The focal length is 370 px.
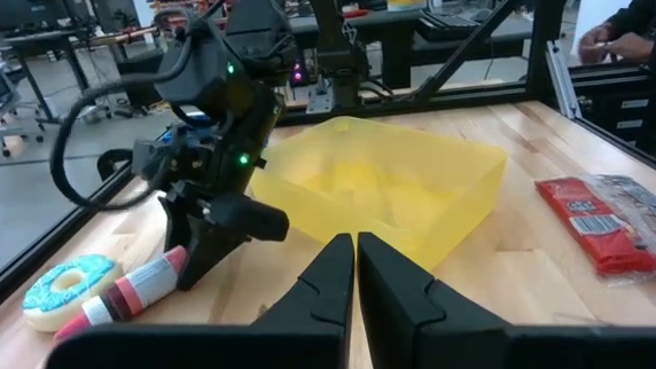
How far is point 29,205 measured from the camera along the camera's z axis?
7.678ft

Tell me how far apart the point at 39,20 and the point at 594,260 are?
14.379 feet

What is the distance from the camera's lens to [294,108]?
31.22 inches

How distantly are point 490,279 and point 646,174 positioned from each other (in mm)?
281

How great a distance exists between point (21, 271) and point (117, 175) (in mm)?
215

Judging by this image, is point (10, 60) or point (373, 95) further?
point (10, 60)

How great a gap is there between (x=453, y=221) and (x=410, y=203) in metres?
0.113

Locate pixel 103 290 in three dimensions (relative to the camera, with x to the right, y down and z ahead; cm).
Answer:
(-19.4, 9.2, 31.6)

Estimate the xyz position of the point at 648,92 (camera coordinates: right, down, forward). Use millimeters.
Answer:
(594, -171, 689)

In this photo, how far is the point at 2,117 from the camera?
11.265 ft

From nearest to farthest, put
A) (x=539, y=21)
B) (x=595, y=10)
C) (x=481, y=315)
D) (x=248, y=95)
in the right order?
(x=481, y=315) < (x=248, y=95) < (x=539, y=21) < (x=595, y=10)

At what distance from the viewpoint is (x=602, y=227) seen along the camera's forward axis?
1.126 feet

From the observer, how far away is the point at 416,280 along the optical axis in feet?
0.245

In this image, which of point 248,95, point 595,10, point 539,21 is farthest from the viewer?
point 595,10

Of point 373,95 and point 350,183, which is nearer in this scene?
point 350,183

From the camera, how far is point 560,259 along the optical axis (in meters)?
0.336

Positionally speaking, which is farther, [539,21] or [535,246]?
[539,21]

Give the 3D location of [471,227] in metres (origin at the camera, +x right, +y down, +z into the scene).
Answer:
(0.146, 0.044, 0.378)

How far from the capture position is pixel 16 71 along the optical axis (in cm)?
328.8

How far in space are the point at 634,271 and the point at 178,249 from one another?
40.0 centimetres

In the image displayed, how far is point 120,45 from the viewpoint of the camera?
12.400 feet

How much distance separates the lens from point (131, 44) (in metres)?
4.044

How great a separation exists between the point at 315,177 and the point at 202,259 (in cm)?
22.6
